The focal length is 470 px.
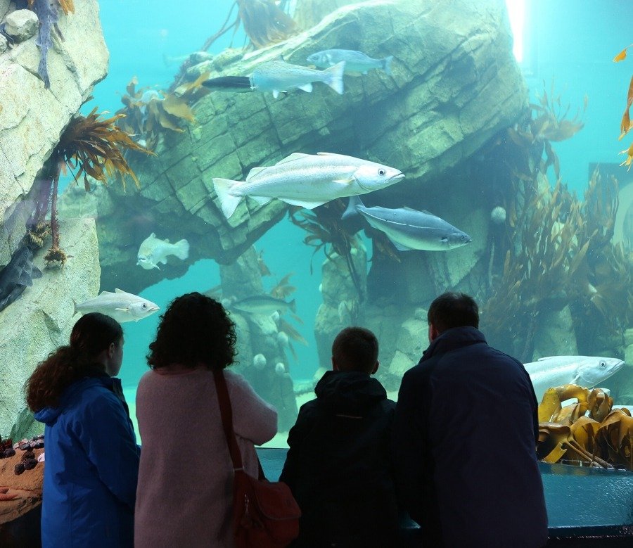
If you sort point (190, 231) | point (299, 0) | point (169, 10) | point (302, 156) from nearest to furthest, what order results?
1. point (302, 156)
2. point (190, 231)
3. point (299, 0)
4. point (169, 10)

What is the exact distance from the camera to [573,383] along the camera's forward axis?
16.5 ft

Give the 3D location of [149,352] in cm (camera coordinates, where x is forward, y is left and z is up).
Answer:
(167, 60, -28)

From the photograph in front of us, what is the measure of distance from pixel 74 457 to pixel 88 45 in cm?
635

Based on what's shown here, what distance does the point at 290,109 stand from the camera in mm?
8594

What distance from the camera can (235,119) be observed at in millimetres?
8508

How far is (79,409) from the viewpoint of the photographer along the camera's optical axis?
160 centimetres

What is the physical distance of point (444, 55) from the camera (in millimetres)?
9055

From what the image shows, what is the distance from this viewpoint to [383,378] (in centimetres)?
962

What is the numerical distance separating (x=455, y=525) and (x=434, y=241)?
15.6ft

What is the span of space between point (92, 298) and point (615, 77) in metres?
43.6

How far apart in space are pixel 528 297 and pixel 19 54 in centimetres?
967

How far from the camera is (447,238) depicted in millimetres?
5945

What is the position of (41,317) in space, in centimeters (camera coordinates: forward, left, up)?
(495, 292, -46)

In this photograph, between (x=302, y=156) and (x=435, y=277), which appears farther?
(x=435, y=277)

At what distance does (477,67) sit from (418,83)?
4.27ft

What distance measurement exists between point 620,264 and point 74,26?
11.9 meters

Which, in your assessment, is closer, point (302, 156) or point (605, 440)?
point (605, 440)

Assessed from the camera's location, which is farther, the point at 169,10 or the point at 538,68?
the point at 169,10

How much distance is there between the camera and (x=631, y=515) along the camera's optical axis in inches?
77.1

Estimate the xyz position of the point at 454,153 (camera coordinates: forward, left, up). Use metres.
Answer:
(9.28, -2.74, 2.39)

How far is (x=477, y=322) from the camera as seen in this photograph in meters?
1.83

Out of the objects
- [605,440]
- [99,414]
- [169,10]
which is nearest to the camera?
[99,414]
